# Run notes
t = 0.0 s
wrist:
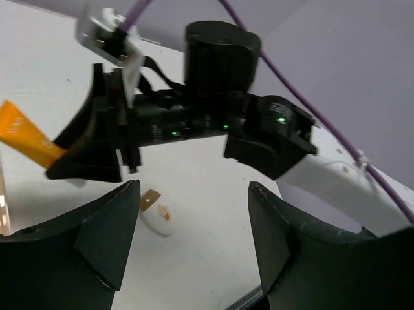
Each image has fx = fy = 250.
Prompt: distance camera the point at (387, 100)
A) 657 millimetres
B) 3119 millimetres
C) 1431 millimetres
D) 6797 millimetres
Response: A

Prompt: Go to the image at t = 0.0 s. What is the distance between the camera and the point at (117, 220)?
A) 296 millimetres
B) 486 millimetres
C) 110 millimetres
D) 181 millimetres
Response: C

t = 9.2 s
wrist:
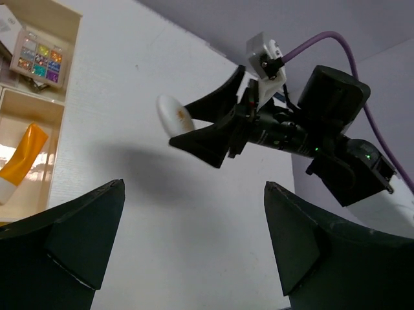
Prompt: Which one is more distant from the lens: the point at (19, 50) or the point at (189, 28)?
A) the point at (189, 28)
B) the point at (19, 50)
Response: A

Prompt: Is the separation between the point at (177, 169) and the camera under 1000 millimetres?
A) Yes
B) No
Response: A

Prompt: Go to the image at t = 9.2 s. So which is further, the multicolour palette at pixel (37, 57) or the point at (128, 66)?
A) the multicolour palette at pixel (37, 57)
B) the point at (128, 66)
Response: B

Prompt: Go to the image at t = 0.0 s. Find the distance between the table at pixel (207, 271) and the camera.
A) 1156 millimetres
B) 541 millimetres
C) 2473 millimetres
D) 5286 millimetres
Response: B

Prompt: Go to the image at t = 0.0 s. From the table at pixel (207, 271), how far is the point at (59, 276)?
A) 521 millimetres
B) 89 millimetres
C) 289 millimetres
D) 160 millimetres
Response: A

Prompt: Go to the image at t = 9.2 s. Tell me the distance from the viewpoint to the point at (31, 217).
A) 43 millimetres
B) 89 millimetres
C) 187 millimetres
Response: B

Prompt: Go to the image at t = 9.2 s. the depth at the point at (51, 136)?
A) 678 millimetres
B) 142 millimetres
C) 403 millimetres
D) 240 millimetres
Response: C

